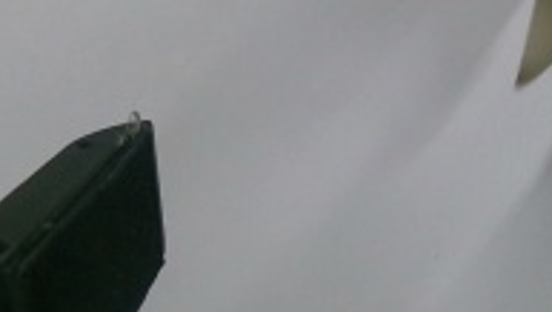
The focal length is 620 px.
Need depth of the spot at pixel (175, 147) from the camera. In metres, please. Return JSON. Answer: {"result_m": 0.269}
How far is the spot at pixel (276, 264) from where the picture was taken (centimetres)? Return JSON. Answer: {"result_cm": 23.1}
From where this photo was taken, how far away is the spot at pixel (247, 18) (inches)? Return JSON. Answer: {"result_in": 11.8}
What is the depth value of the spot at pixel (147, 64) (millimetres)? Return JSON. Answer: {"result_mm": 297}
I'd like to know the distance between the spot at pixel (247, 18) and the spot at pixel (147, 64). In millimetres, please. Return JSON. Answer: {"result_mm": 52}
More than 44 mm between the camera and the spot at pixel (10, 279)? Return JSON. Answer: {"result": true}
